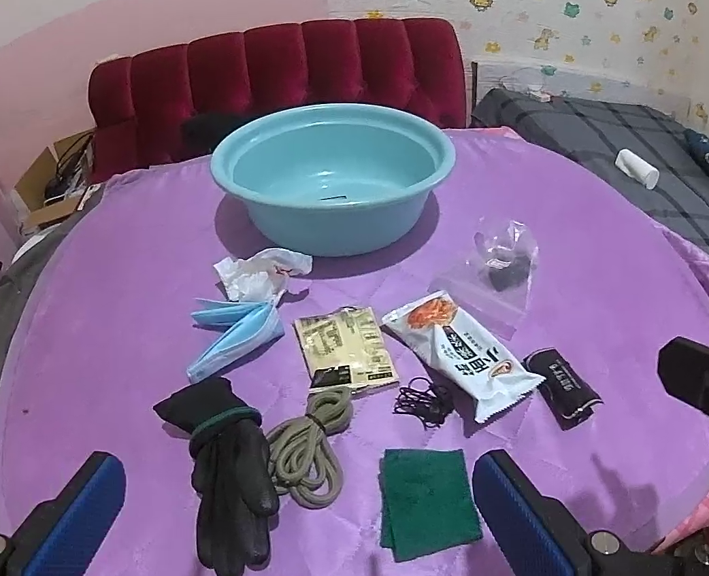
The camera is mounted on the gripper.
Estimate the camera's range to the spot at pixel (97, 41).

1.04 meters, roughly.

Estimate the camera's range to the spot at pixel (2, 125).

1.08 meters, roughly.

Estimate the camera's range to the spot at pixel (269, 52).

1.15 meters, roughly.

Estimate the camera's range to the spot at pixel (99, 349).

0.35 meters, roughly.

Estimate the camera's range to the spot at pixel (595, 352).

0.35 meters, roughly.

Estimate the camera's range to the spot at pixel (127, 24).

1.04 meters, roughly.

